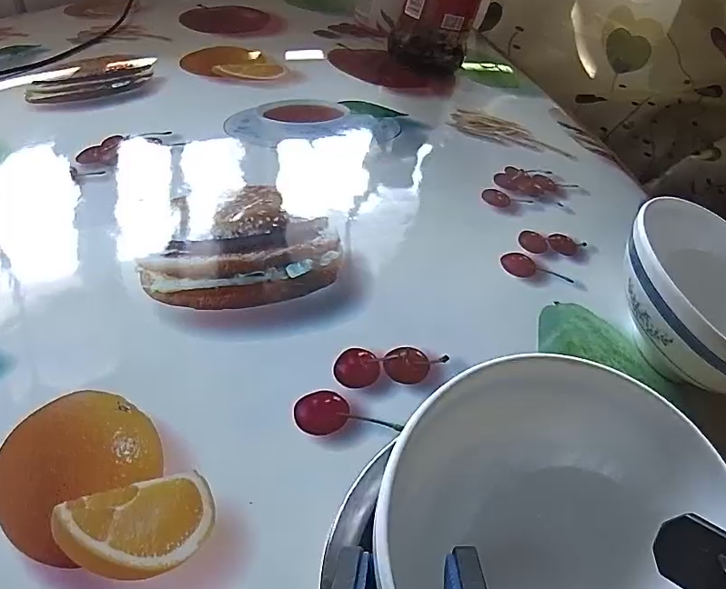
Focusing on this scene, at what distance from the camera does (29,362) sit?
7.47 inches

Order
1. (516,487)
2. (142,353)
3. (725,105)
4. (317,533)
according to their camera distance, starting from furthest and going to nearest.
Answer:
(725,105) > (142,353) > (317,533) > (516,487)

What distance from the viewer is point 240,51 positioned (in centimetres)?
41.1

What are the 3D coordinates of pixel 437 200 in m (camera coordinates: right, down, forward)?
(0.040, -0.053, 0.309)

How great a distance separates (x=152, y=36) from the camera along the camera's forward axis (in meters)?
0.415

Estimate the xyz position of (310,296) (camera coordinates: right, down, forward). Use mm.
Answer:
(-22, 1, 239)

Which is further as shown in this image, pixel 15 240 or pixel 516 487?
pixel 15 240

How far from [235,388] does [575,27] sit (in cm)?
54.3

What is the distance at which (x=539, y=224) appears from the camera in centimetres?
31.6

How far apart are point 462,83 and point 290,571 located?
1.328 ft

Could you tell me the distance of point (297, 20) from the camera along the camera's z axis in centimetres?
48.4

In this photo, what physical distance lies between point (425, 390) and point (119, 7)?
49.1 cm

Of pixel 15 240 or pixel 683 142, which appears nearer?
pixel 15 240

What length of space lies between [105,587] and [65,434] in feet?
0.190

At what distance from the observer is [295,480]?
0.591ft

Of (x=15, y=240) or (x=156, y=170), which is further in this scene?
(x=156, y=170)

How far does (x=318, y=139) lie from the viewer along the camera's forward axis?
1.081 ft

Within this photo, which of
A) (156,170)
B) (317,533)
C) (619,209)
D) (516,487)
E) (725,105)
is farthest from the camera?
(725,105)

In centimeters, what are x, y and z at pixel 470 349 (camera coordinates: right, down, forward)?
(4.6, 2.3, 23.6)

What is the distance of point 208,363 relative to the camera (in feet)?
0.674

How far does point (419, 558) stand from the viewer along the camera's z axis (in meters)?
0.119

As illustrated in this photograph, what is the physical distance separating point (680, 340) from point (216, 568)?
201 mm

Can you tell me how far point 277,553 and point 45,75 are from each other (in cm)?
38.1
